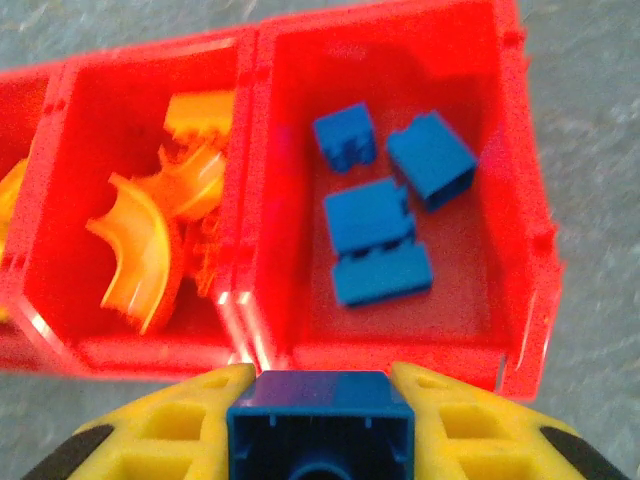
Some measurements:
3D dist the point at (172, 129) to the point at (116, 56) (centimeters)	4.9
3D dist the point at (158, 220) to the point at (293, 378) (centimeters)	15.3
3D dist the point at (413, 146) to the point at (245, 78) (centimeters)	9.3
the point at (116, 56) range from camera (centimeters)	21.7
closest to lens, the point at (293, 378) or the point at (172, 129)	point at (293, 378)
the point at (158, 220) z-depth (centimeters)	20.8
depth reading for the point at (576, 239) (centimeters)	20.7
